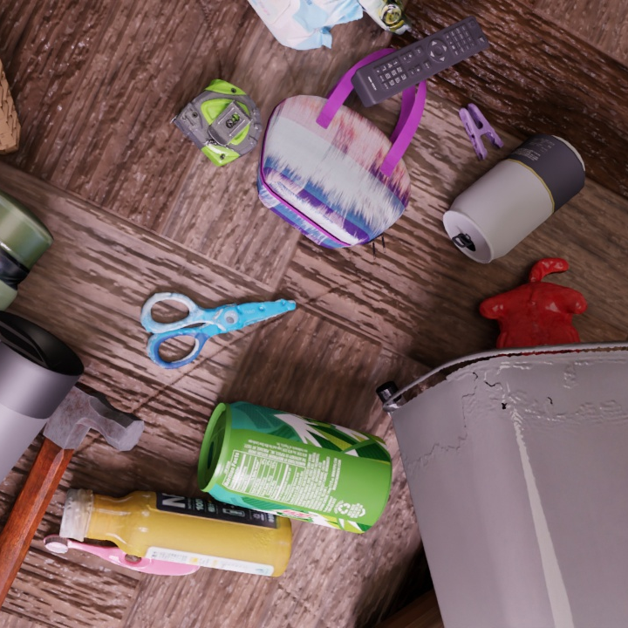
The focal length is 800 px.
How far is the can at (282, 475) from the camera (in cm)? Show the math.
Edge pixels: (201, 443), (391, 488)
Physical size across the line of sight ≈ 16.1 cm
Apparent size = sqrt((391 - 201)^2 + (488 - 443)^2) = 195 px
Distance from the camera = focal length * physical size / apparent size = 800 * 16.1 / 195 = 66.1 cm
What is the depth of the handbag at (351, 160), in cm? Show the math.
Edge pixels: (363, 58), (362, 244)
Physical size across the line of sight ≈ 15.7 cm
Apparent size = sqrt((363 - 362)^2 + (244 - 58)^2) = 186 px
Distance from the camera = focal length * physical size / apparent size = 800 * 15.7 / 186 = 67.5 cm
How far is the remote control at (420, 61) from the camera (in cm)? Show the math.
Edge pixels: (355, 92), (481, 28)
Physical size across the line of sight ≈ 11.6 cm
Apparent size = sqrt((481 - 355)^2 + (92 - 28)^2) = 141 px
Distance from the camera = focal length * physical size / apparent size = 800 * 11.6 / 141 = 65.8 cm
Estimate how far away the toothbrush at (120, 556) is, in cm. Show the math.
Edge pixels: (42, 540), (191, 573)
Physical size across the line of sight ≈ 12.8 cm
Apparent size = sqrt((191 - 42)^2 + (573 - 540)^2) = 153 px
Distance from the camera = focal length * physical size / apparent size = 800 * 12.8 / 153 = 66.9 cm
